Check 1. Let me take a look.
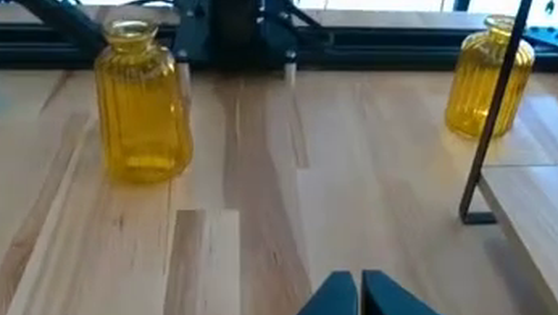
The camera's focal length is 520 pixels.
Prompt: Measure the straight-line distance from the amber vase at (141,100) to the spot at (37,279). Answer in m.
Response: 0.135 m

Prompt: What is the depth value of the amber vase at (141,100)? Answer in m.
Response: 0.374 m

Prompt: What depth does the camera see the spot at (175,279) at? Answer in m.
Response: 0.320 m

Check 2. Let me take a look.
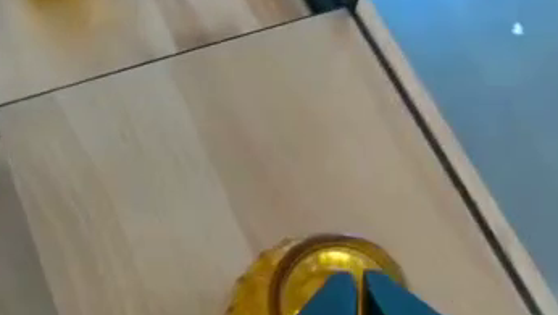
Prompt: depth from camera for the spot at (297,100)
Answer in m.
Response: 0.283 m

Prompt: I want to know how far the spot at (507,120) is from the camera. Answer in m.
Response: 1.345 m

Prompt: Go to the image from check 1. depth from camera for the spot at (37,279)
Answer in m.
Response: 0.317 m

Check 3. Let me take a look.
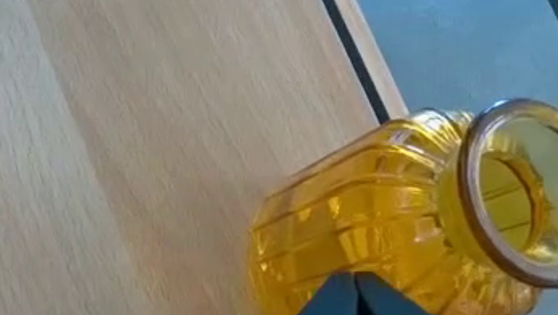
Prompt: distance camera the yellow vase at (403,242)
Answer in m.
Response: 0.118 m

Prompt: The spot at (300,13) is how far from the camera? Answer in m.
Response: 0.225 m

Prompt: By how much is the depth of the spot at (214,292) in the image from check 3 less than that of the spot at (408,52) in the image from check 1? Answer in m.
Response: 0.391 m

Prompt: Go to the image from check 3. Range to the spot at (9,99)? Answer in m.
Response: 0.183 m

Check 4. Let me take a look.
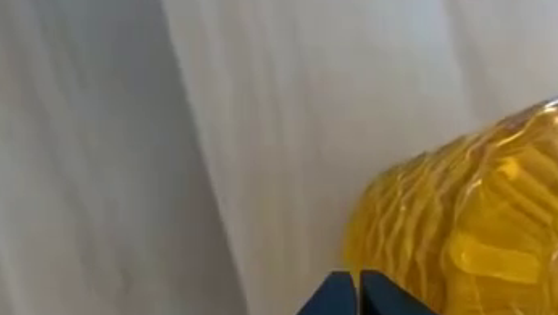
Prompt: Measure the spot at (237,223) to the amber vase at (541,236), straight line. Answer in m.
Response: 0.085 m

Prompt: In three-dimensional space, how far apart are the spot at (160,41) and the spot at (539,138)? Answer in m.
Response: 0.138 m

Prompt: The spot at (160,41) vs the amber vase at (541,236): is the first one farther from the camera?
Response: yes

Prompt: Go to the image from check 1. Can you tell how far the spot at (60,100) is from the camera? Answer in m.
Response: 0.496 m

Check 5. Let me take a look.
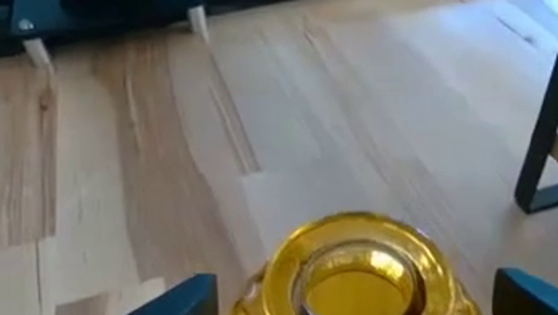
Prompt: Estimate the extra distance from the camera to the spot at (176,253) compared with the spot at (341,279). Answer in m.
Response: 0.131 m

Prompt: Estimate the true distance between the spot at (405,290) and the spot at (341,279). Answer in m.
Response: 0.012 m

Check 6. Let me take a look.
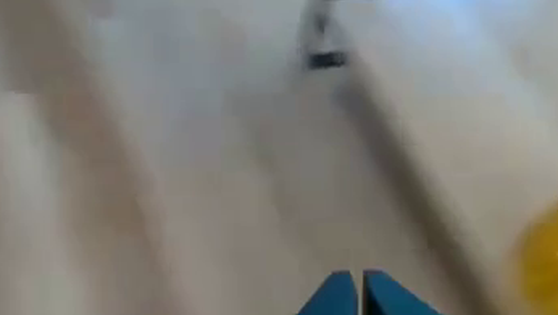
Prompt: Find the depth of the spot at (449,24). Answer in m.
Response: 0.307 m

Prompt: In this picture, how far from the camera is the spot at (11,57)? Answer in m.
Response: 0.305 m

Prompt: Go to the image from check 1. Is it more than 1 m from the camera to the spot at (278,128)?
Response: no

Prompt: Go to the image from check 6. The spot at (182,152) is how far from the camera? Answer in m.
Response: 0.284 m

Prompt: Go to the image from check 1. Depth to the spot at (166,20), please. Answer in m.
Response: 0.653 m

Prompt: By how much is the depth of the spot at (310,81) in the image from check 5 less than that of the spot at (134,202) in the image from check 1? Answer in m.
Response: 0.059 m

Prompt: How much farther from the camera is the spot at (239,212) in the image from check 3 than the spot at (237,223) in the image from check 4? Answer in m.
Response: 0.039 m

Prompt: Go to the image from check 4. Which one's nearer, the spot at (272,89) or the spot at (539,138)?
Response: the spot at (539,138)

